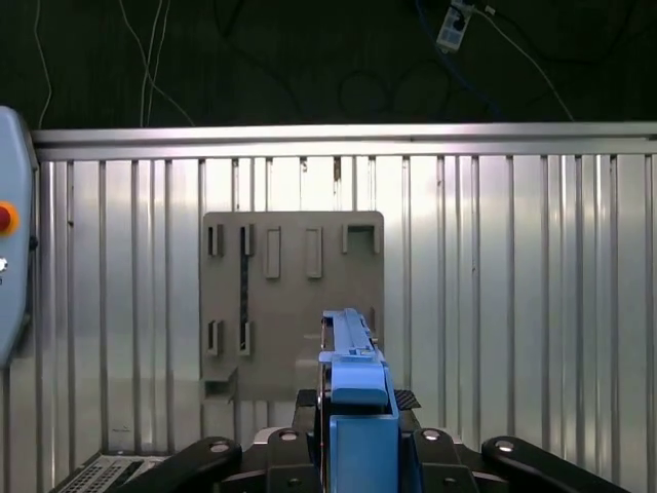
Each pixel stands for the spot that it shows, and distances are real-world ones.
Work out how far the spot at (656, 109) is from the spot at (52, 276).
1.66 m or so.
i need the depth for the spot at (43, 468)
0.48 m or so.
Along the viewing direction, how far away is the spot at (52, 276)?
0.48 m from the camera.
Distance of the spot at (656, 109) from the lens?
Roughly 1.28 m.
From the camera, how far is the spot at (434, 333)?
0.47 m.
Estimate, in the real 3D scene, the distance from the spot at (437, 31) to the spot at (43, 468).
Best guess: 1.44 m.
